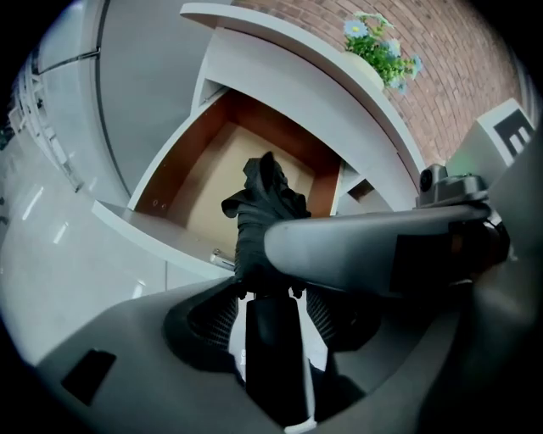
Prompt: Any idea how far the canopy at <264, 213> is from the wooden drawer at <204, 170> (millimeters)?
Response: 204 millimetres

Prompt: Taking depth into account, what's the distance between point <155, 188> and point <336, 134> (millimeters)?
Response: 276 millimetres

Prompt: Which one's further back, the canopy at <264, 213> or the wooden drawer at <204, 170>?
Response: The wooden drawer

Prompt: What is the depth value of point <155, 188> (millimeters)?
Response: 143 millimetres

